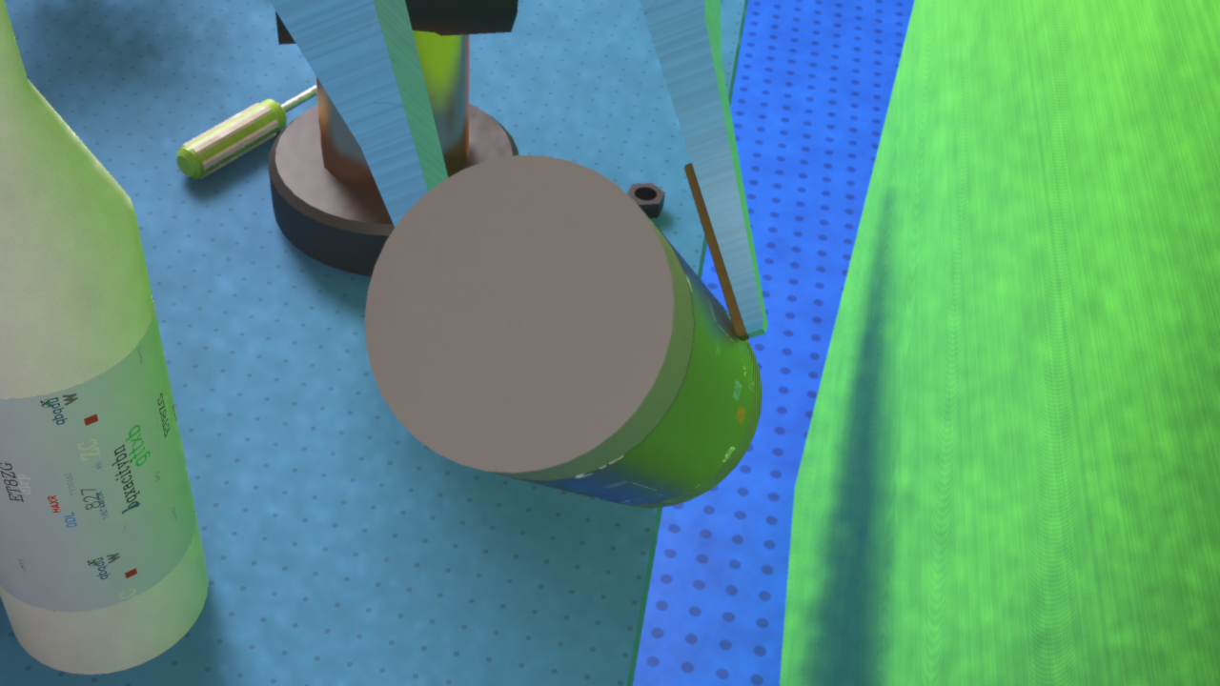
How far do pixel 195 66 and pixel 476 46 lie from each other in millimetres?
173

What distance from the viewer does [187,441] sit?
621mm

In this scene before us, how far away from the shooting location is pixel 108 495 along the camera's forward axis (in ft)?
1.547

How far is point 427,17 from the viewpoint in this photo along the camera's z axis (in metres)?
0.634

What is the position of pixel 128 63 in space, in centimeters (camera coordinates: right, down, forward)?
(-29.3, -17.0, 84.1)

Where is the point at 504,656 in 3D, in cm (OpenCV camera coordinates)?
(-4.2, 12.5, 55.0)

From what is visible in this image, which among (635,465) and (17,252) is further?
(17,252)

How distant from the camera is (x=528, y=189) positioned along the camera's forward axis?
196mm

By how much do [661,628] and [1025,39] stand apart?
2.778 ft

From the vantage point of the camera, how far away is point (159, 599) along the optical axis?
52.1cm

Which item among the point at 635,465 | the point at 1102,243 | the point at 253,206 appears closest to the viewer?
the point at 635,465

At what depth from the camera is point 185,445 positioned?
2.031 ft

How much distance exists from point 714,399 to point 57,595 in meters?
0.355

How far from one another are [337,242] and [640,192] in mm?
174

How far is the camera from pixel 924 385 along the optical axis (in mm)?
767

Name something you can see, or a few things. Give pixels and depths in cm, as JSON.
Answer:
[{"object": "nut", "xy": [648, 198], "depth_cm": 77.5}, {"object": "bottle", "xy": [559, 338], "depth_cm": 19.1}]

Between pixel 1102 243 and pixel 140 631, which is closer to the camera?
pixel 1102 243

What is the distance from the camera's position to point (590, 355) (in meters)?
0.189
